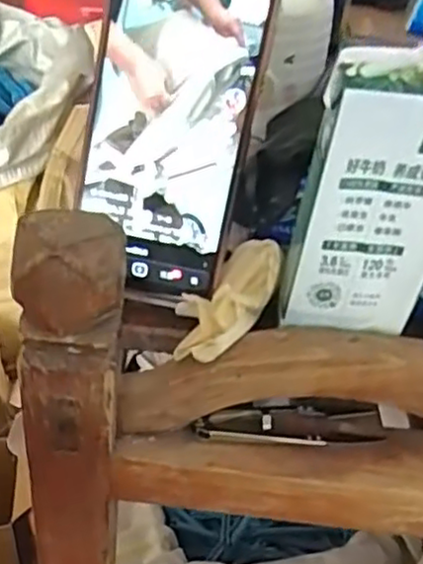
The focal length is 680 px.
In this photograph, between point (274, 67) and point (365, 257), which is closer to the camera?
point (365, 257)

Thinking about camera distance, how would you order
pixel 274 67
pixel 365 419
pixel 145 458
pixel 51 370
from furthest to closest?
pixel 274 67
pixel 365 419
pixel 145 458
pixel 51 370

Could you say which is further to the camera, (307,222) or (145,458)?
(145,458)

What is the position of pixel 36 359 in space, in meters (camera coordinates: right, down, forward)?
(-0.079, 0.035, 0.298)

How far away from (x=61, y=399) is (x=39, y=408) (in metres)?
0.01

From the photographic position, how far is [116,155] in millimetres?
342

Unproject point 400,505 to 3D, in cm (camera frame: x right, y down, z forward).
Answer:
(9.6, 11.5, 34.4)

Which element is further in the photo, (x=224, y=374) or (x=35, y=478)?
(x=35, y=478)

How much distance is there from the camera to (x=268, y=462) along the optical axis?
34.1cm

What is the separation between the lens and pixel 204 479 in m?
0.34

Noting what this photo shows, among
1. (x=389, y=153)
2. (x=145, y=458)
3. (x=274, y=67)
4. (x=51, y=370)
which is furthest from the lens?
(x=274, y=67)

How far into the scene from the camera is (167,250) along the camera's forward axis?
341 millimetres

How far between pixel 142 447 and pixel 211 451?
3.6 cm

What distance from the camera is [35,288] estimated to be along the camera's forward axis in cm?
27.0

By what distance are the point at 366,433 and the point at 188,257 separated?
0.447 ft

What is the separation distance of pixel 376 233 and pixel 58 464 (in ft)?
0.62

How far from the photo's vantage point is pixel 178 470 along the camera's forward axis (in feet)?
1.09

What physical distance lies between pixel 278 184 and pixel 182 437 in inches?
5.23

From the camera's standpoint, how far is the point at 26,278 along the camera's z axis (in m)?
0.27

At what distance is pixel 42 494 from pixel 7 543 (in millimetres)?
476

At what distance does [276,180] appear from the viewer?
0.34m

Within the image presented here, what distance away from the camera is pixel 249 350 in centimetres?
31.4

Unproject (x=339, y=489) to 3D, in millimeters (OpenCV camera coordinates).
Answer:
(65, 106, 341)
